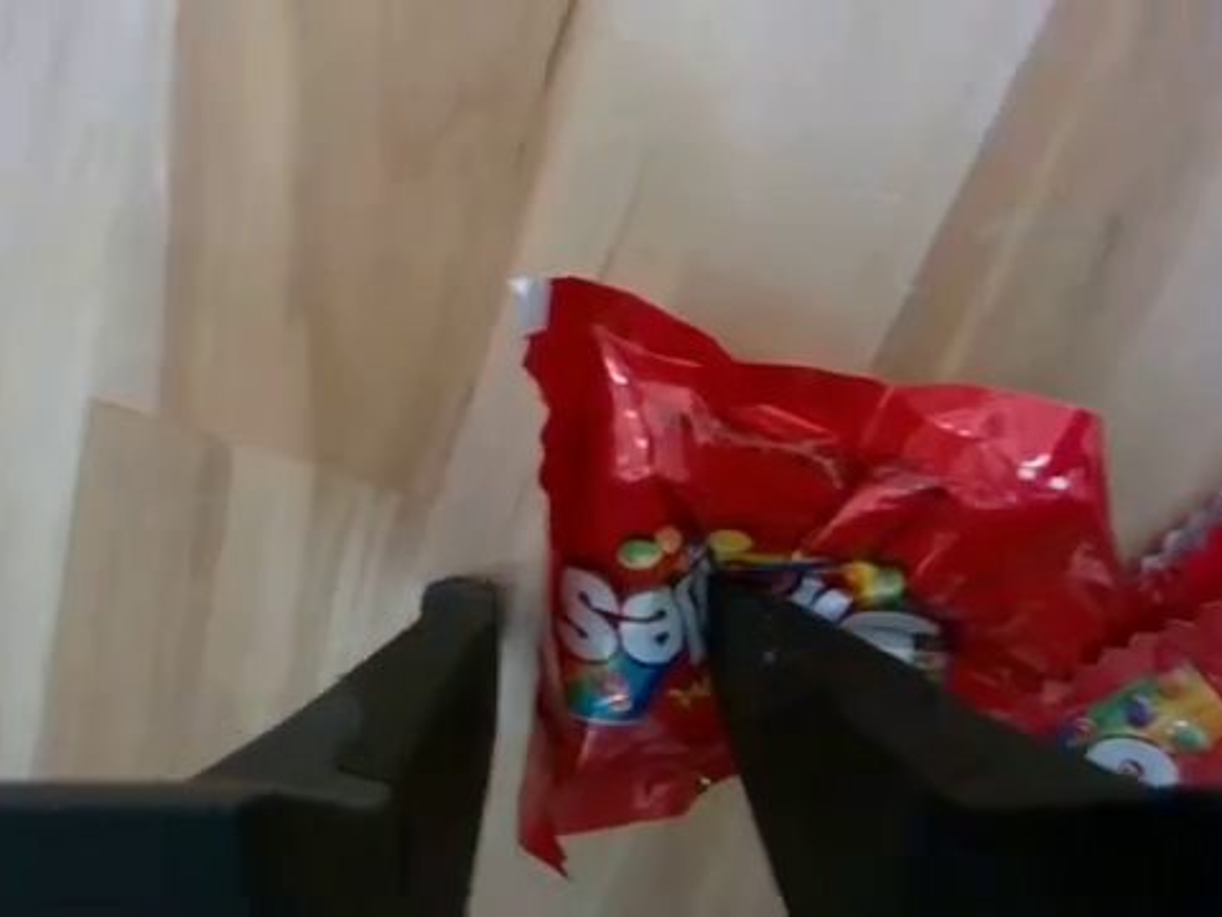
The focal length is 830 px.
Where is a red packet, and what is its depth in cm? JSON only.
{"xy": [902, 500], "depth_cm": 9.0}
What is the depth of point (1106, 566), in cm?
9.5
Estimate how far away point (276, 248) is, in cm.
9.2
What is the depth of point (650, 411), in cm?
8.8
